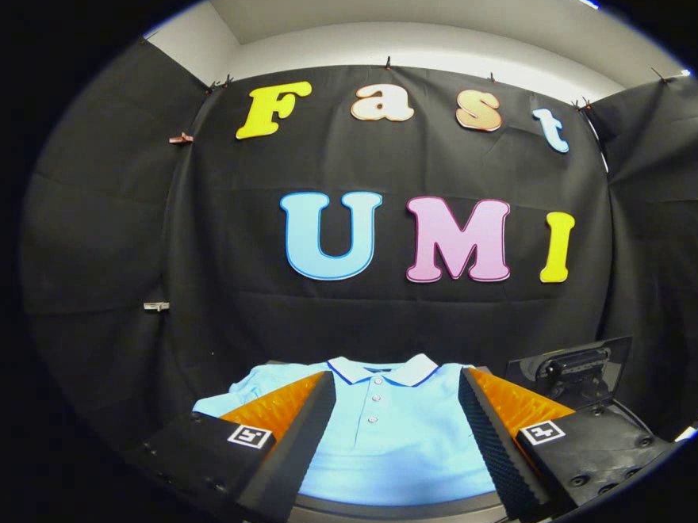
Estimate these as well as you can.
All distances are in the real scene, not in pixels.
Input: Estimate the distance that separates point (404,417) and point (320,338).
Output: 64.6 centimeters
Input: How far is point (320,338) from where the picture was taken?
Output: 83.6 centimeters
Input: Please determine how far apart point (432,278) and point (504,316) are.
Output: 31.7 centimeters
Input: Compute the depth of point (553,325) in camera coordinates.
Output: 74.7 centimeters
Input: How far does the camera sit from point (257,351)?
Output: 85.8 centimeters
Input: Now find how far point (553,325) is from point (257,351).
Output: 113.0 centimeters
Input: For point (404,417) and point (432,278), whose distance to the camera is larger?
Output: point (432,278)
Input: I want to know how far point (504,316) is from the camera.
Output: 77.4 centimeters
